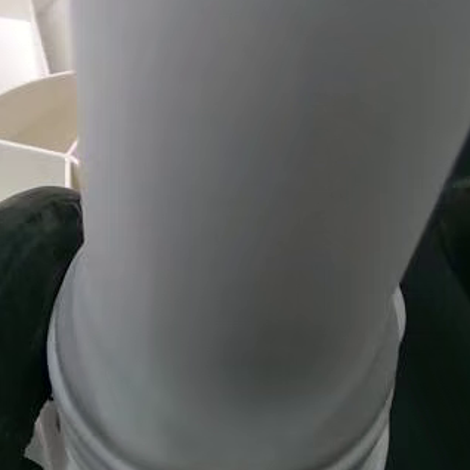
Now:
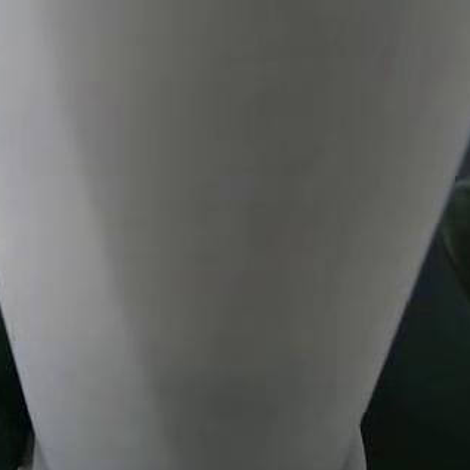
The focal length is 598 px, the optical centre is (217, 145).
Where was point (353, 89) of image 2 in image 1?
out of view
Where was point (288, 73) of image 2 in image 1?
out of view
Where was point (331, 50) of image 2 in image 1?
out of view
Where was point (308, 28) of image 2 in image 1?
out of view
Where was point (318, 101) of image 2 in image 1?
out of view
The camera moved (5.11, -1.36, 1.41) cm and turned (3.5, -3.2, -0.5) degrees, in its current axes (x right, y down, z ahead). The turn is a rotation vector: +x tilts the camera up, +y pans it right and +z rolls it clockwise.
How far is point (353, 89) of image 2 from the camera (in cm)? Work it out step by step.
Same point in image 1: out of view, so can't triangulate
Estimated depth ≈ 4.7 cm
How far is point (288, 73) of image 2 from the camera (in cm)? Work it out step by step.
Same point in image 1: out of view, so can't triangulate
Estimated depth ≈ 4.6 cm
